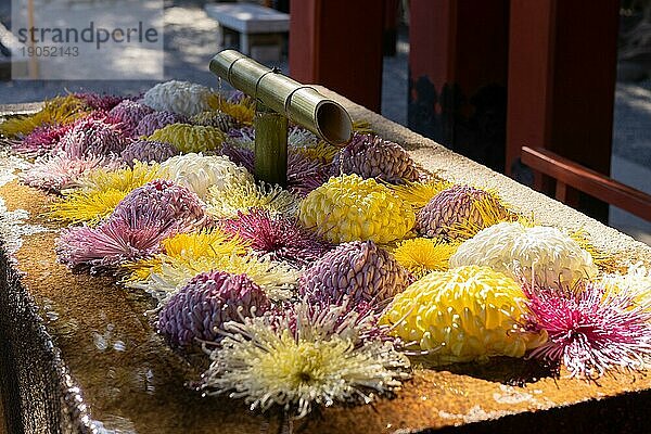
1. Please determine how far apart the white chrysanthemum near 303,360 and the yellow chrysanthemum near 462,316 are.
(A) 0.08 meters (B) 0.16 meters
B
2. Q: distance between the point at 125,153 and the point at 182,208?
(A) 0.28 meters (B) 0.48 meters
A
3. Please determine how far apart the point at 576,307 and the point at 571,333 are.
(A) 0.04 meters (B) 0.08 meters (C) 0.18 meters
A
4. depth of the point at 125,153
(A) 3.89 meters (B) 1.85 meters
B
5. From the camera, how far is the yellow chrysanthemum near 462,316?
(A) 0.83 meters (B) 3.50 meters (C) 2.16 meters (D) 1.34 meters
D
6. Along the viewing direction, how far away is the white chrysanthemum near 303,360?
(A) 1.28 meters (B) 2.62 meters (C) 0.31 meters (D) 0.63 meters
A
7. What's the distance to the point at 571,333 from the camera position?
(A) 2.46 meters (B) 0.76 meters (C) 0.42 meters (D) 1.36 meters
D
